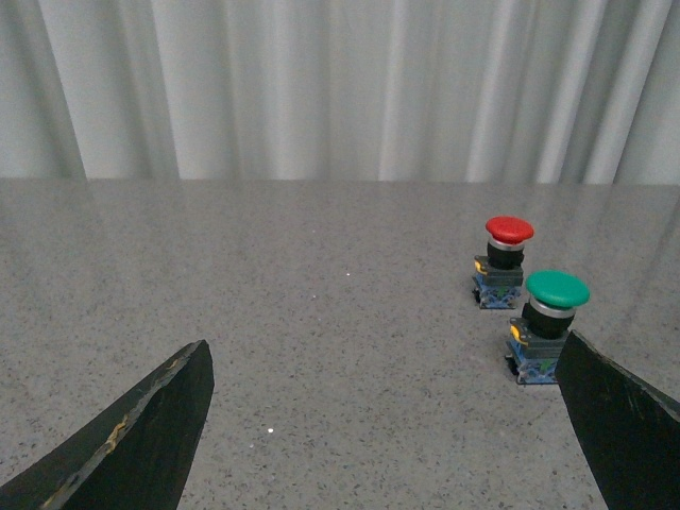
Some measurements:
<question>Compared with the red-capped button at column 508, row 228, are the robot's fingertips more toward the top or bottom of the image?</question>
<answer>The robot's fingertips are closer to the bottom edge than the red-capped button at column 508, row 228.</answer>
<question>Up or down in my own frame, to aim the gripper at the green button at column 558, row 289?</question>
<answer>To aim directly at the green button at column 558, row 289, the end effector must shift, in its own frame, down.</answer>
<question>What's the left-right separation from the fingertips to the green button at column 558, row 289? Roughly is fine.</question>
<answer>It's 13 centimeters to the right.</answer>
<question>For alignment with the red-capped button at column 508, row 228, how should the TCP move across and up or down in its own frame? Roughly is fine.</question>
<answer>Go 13 centimeters to the right and 8 centimeters down.</answer>
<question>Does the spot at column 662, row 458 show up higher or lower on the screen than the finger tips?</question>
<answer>The spot at column 662, row 458 is lower in the picture.</answer>
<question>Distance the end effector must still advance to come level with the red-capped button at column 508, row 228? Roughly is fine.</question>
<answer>Something like 23 centimeters.</answer>
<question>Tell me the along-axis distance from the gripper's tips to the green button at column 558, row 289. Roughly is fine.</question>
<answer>Approx. 15 centimeters.</answer>
